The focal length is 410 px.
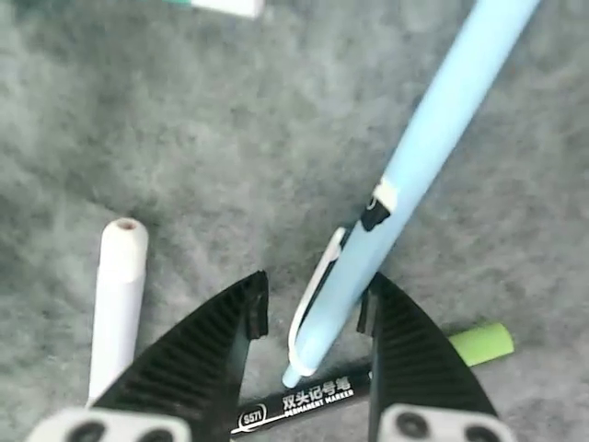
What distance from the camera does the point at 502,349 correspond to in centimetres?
12.2

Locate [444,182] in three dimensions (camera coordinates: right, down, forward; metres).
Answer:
(0.035, -0.010, 0.105)

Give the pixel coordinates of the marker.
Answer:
(364, 391)

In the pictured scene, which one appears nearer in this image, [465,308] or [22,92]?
[22,92]

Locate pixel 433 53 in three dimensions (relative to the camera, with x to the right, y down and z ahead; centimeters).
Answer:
(2.8, -3.7, 9.1)

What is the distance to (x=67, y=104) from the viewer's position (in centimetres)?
10.0

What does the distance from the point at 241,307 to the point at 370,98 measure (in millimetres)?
61

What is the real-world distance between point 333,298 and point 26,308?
9.7 cm

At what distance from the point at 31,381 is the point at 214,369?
0.10 meters

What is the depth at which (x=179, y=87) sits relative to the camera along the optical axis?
97 mm

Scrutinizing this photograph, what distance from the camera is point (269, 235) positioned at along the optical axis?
0.374 feet

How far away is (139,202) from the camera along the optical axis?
11.1 cm

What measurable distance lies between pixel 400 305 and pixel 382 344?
0.050 ft

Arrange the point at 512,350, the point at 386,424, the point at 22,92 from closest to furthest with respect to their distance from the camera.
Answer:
the point at 386,424
the point at 22,92
the point at 512,350

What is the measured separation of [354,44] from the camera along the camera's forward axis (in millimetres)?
91

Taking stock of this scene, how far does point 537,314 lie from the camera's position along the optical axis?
0.403ft

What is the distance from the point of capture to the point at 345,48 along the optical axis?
9.1cm

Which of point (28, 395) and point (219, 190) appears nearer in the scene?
point (219, 190)

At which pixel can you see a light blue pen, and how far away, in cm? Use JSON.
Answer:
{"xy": [419, 169], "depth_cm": 9.4}

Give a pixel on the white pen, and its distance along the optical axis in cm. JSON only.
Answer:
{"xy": [121, 277], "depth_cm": 11.3}
